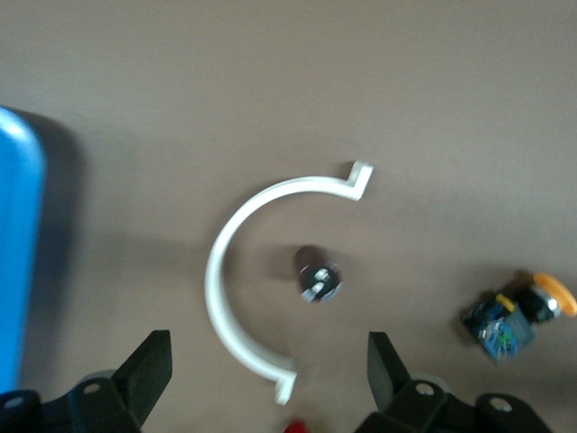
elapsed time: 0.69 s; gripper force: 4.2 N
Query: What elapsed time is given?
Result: 0.69 s
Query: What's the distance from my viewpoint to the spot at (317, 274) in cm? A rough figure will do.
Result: 23
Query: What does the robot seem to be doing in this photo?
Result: Reaching for small objects on a surface
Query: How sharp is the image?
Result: It is somewhat soft and slightly blurry.
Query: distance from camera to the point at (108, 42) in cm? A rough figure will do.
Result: 25
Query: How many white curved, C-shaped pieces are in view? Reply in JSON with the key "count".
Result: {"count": 1}
